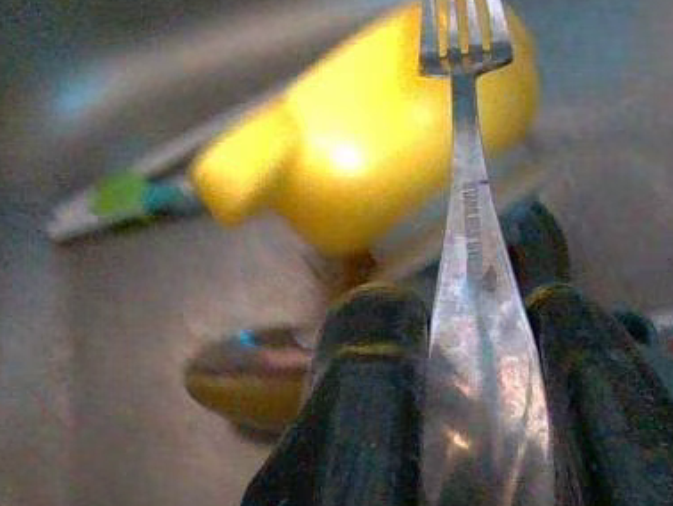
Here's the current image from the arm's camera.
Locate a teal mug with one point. Teal mug not visible
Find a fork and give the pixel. column 474, row 362
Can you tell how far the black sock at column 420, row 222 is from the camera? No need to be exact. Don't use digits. Not in frame
